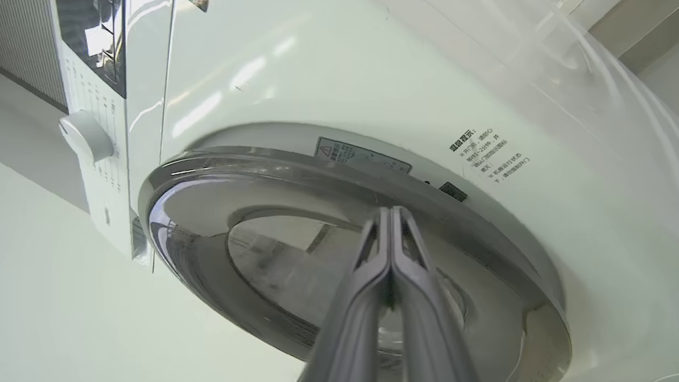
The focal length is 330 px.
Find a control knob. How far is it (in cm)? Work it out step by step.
Pixel: (85, 136)
Opposite edges: (72, 113), (100, 160)
Size in pixels = sqrt((100 - 72)^2 + (160 - 113)^2) = 55 px
Actual size: about 4.9 cm
Distance from the camera = focal length * actual size / size in pixels = 330 * 4.9 / 55 = 29.4 cm
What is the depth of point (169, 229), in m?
0.285
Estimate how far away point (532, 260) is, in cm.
21.3
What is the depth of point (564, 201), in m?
0.191
